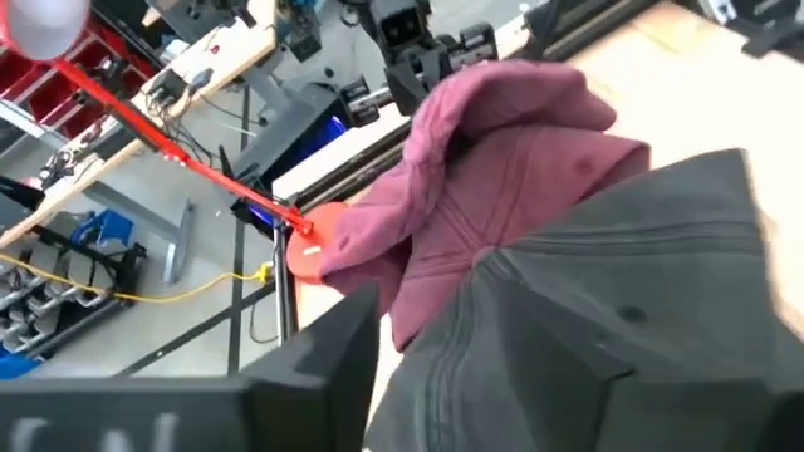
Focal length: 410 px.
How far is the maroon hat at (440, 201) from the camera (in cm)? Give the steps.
True span: about 17.4 cm
Opposite edges: (327, 284), (589, 93)
Span in the image = sqrt((589 - 327)^2 + (284 - 93)^2) = 324 px
Depth = focal length * true span / span in the image = 410 * 17.4 / 324 = 22.0 cm
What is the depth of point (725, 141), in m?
0.452
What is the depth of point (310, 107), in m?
1.358
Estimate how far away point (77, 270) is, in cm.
243.8
